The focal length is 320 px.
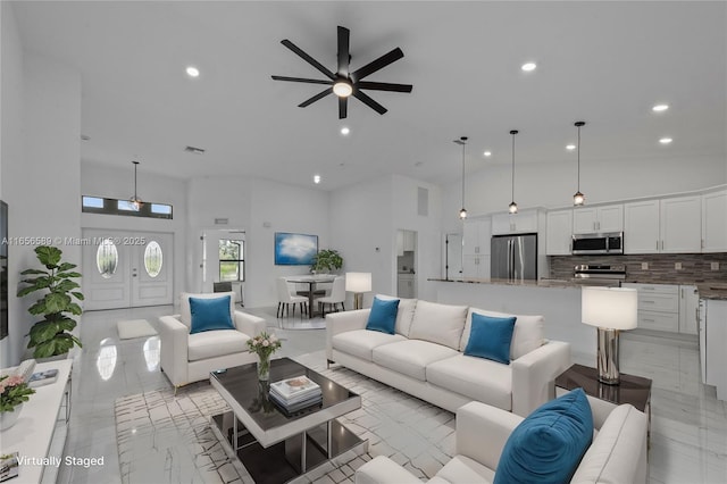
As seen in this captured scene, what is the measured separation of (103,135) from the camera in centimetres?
557

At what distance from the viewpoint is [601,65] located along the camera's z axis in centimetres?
329

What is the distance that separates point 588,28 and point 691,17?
706 millimetres

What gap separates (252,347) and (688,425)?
344 centimetres

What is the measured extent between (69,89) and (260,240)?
4.85 metres

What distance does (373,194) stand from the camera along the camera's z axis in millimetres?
8195

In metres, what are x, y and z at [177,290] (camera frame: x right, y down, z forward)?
(-4.79, 1.24, 8.36)

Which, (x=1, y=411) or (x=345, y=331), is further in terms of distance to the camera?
(x=345, y=331)

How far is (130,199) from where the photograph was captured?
299 inches

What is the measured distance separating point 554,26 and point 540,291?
3130mm

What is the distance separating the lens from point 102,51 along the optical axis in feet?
11.0

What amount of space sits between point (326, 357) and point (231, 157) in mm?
4729

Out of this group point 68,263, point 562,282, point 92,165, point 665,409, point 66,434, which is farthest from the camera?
point 92,165

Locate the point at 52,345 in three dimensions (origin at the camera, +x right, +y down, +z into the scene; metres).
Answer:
(-2.96, 0.99, 3.09)

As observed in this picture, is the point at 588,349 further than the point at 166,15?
Yes

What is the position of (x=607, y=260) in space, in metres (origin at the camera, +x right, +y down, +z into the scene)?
(4.62, 0.36, 6.16)

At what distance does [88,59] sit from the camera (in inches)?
138

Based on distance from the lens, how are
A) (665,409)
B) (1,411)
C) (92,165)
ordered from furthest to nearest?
(92,165), (665,409), (1,411)

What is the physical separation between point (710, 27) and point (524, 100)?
168 cm

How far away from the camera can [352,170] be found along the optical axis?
7668 mm

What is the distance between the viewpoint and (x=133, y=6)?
2770 millimetres

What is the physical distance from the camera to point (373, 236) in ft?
26.6

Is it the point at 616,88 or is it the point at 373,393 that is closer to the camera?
the point at 373,393
